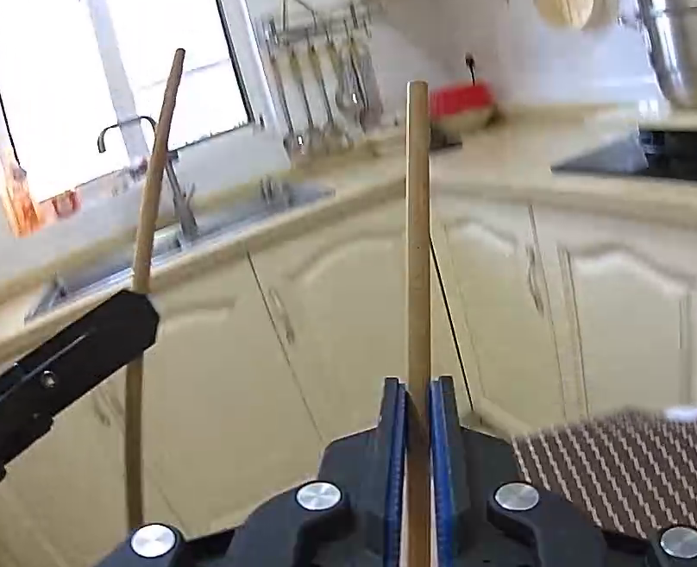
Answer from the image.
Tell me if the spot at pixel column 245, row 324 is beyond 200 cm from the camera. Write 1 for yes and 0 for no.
0
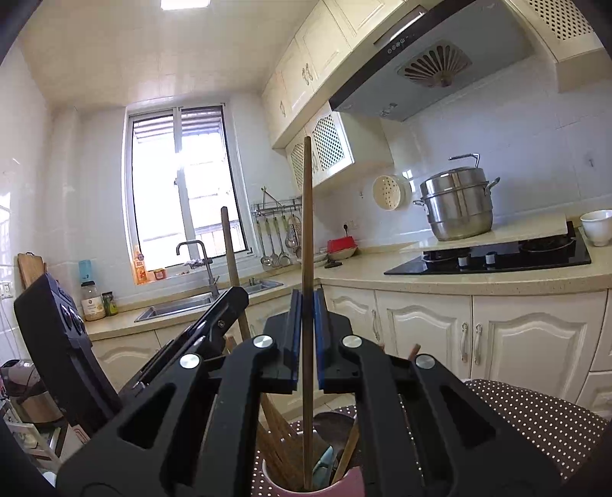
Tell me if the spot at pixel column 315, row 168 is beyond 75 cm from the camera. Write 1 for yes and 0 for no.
1
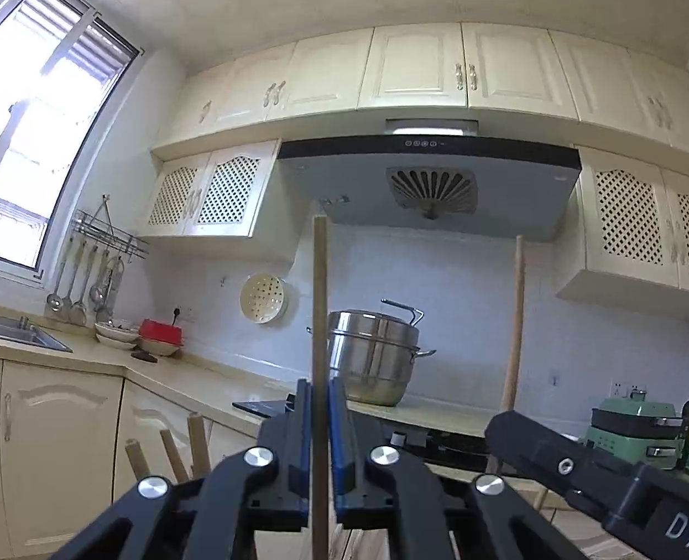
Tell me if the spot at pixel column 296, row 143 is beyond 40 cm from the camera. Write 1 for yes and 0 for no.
1
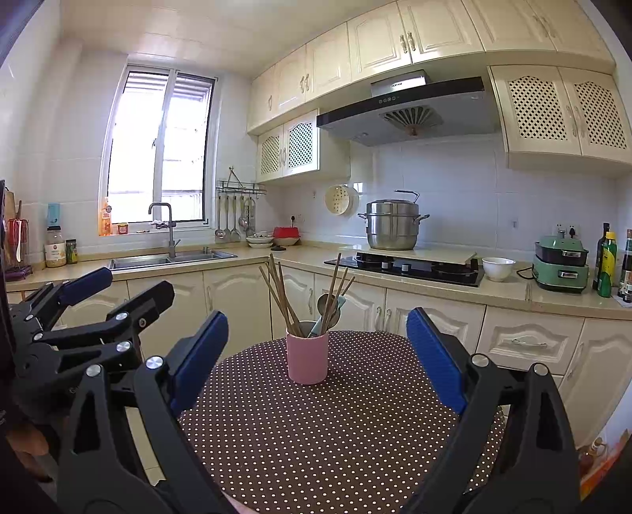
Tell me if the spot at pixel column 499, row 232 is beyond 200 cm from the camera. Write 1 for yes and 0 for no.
0
